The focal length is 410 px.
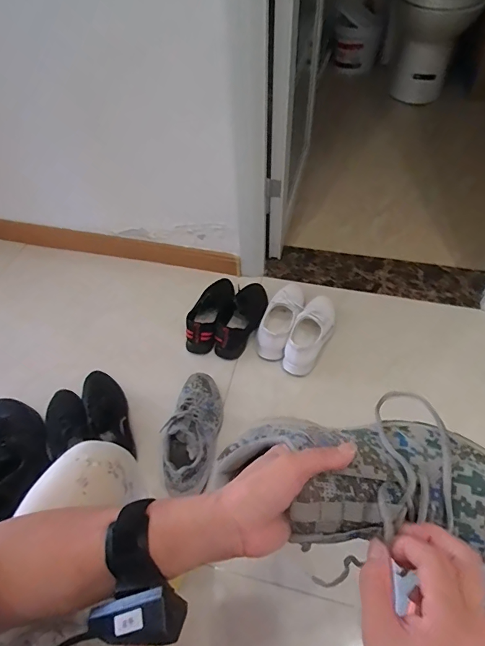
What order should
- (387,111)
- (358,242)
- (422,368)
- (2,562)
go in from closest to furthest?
(2,562), (422,368), (358,242), (387,111)

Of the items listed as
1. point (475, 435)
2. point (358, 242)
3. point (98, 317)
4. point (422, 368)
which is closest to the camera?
point (475, 435)

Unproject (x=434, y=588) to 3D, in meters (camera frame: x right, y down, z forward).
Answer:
(0.119, 0.165, 0.256)

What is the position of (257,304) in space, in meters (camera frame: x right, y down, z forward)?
(0.042, -0.051, 1.134)

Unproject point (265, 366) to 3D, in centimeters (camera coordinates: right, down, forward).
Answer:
(5.8, 11.0, 105.4)

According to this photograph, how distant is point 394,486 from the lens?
0.331 meters

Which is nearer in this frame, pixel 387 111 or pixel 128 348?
pixel 128 348

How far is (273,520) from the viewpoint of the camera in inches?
12.65

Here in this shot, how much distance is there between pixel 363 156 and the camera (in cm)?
170.5

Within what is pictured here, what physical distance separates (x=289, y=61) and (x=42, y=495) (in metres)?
0.933

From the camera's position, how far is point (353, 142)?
1.815m

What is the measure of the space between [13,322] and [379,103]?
6.535ft

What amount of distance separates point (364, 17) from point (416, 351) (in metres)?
1.922

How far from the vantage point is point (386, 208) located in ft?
4.873

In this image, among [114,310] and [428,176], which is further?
[428,176]

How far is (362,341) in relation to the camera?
112.9cm

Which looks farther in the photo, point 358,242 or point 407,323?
point 358,242

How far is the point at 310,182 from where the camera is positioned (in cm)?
162.3

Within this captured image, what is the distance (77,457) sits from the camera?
42.7 centimetres

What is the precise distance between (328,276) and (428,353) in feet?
1.163

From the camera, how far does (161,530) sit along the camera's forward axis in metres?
0.315

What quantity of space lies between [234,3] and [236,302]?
1.993 ft

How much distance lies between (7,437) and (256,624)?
0.603 m
